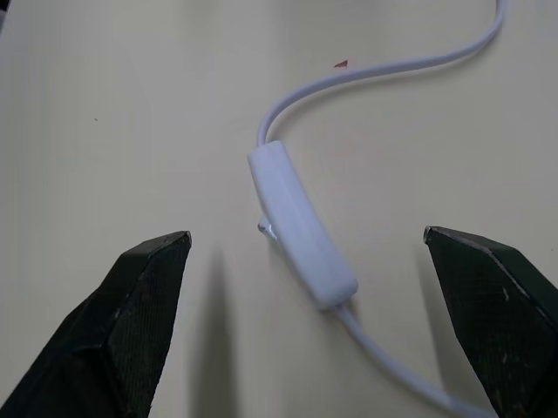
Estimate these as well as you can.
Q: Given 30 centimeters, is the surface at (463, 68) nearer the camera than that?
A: Yes
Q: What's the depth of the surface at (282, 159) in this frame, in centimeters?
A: 11.7 centimeters
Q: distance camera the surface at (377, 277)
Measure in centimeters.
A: 12.3 centimeters
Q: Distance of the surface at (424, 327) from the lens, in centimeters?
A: 11.5 centimeters
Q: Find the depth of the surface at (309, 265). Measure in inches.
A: 4.1 inches
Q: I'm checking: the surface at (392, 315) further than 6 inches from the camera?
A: No
